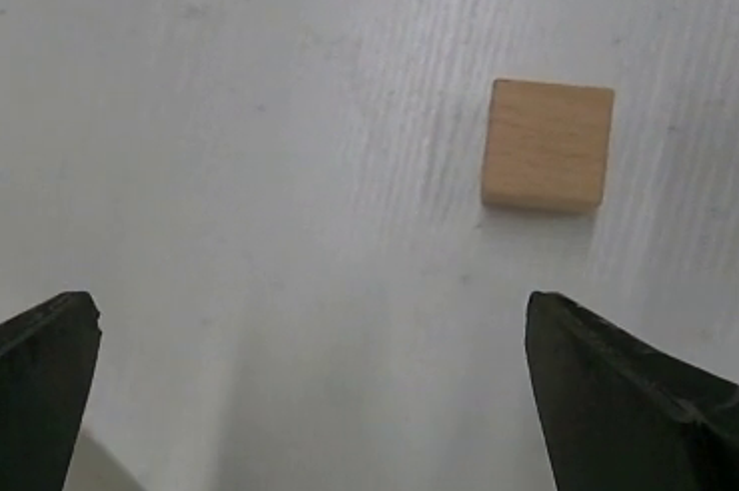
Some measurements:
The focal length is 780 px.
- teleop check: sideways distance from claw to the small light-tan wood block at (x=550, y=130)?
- right 59mm
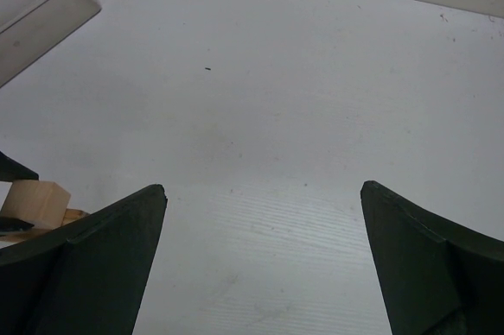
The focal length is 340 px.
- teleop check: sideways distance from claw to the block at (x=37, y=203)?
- left 166mm
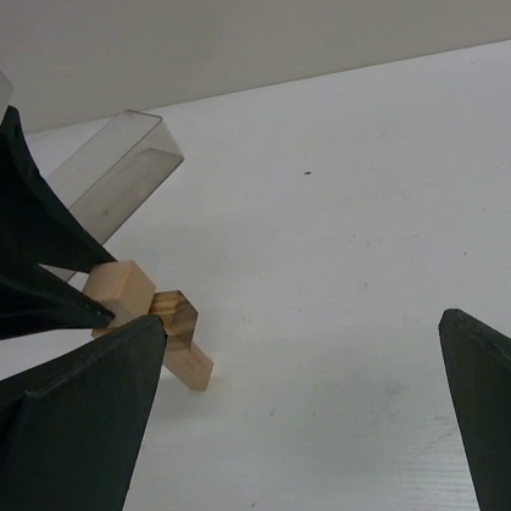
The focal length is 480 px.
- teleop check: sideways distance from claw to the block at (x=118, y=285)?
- left 113mm
